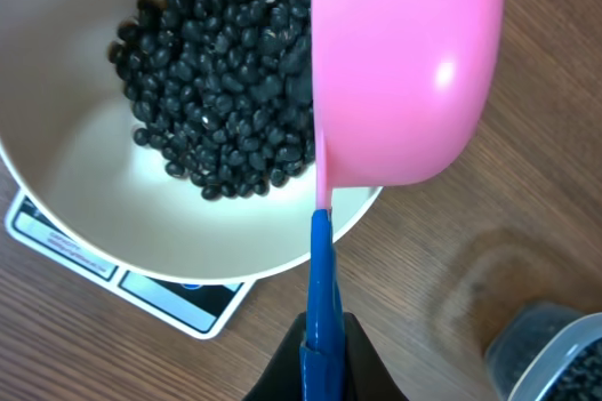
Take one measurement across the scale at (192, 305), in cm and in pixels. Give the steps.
True size ≈ 15.3 cm
Edges: (5, 224), (232, 312)
Apparent size = √((232 - 5)² + (312 - 224)²) = 243 px
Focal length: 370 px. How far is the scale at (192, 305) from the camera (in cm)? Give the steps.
Depth = focal length × true size / apparent size = 370 × 15.3 / 243 = 23.3 cm
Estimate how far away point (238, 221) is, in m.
0.208
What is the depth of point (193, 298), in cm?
24.9
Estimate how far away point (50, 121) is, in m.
0.165
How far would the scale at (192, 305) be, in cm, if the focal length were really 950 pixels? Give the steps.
Depth = focal length × true size / apparent size = 950 × 15.3 / 243 = 59.8 cm
